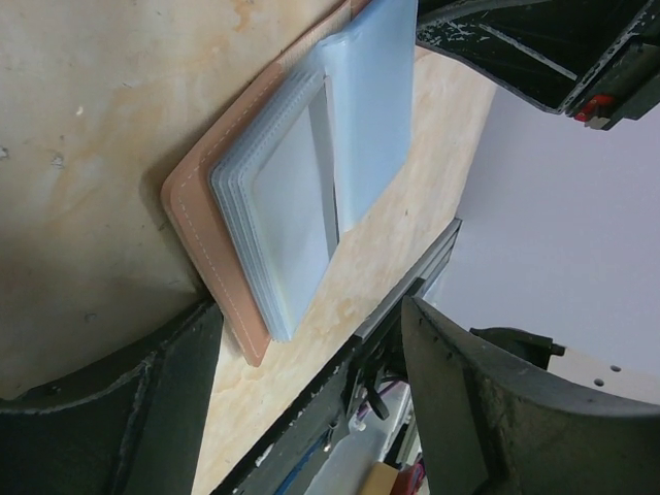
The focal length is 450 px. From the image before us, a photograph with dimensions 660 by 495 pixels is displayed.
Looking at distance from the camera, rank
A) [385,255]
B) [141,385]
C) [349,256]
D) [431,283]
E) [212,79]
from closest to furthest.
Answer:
[141,385] < [212,79] < [349,256] < [385,255] < [431,283]

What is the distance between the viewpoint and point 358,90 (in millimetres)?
166

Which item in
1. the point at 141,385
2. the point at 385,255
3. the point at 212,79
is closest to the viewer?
the point at 141,385

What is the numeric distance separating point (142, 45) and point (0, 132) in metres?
0.034

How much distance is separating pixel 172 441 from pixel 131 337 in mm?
36

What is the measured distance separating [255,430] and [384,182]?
145mm

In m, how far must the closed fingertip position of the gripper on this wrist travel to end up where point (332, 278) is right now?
0.108

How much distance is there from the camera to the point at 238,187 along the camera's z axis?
0.374ft

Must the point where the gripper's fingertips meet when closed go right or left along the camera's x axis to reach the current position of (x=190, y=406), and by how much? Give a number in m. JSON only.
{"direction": "left", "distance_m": 0.028}

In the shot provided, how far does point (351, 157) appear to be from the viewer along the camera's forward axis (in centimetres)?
18.0

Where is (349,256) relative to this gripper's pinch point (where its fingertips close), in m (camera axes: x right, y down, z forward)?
(0.018, -0.014, 0.120)

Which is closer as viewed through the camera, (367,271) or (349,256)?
(349,256)

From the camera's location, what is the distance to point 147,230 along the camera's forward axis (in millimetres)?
111

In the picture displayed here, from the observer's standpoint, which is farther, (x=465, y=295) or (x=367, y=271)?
(x=465, y=295)

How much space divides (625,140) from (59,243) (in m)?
0.659

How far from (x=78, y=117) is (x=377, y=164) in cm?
14.5

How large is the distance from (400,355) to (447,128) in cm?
21.0

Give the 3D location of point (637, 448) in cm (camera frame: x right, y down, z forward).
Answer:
(3.2, 2.1, 4.7)

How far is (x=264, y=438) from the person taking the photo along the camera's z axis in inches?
9.92

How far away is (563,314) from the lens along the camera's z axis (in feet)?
2.221

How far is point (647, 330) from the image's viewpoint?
24.83 inches

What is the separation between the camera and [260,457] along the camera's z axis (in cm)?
25.1

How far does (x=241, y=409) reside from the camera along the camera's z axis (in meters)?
0.206

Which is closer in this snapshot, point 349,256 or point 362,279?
point 349,256

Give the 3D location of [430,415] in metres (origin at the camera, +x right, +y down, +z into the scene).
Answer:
(0.025, 0.042, 0.112)

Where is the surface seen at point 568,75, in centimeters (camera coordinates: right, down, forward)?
(10.1, -7.3, 19.2)

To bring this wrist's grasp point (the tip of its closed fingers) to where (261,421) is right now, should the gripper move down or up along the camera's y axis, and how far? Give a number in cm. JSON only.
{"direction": "down", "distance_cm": 7.3}
